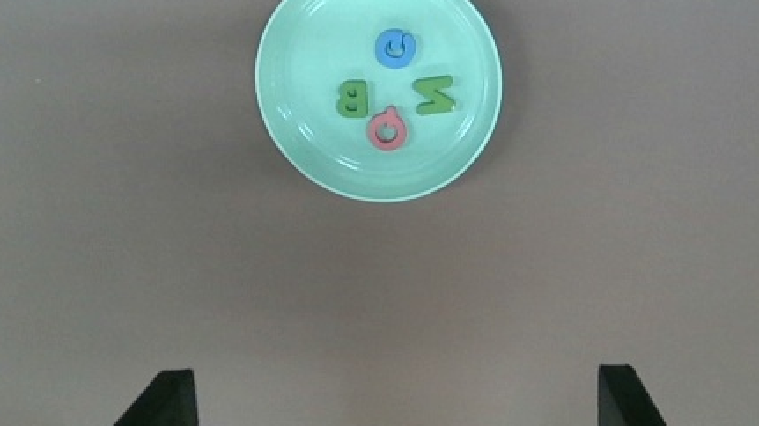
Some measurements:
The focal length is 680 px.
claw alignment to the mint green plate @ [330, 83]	left 3.1 inches / up 2.0 inches
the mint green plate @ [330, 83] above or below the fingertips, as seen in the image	above
